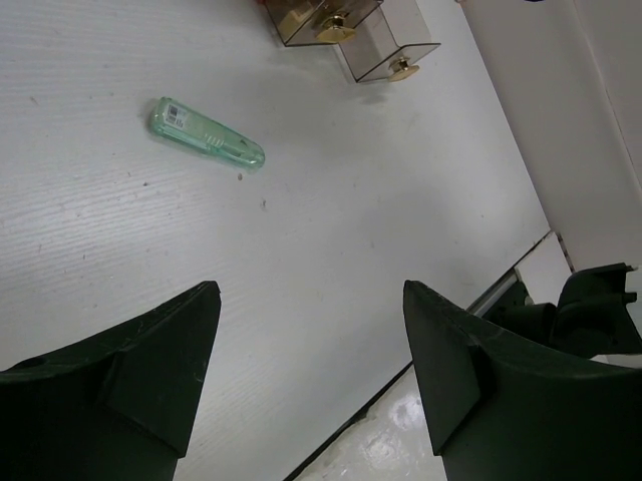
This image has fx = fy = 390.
Input: Do you know how wide the green tube is, in centimetres?
Output: 2.4
Input: How long is the green tube, measured along its longest visible side, in centimetres?
Output: 8.5
Input: what depth is the green tube at
Use centimetres.
Output: 26.0
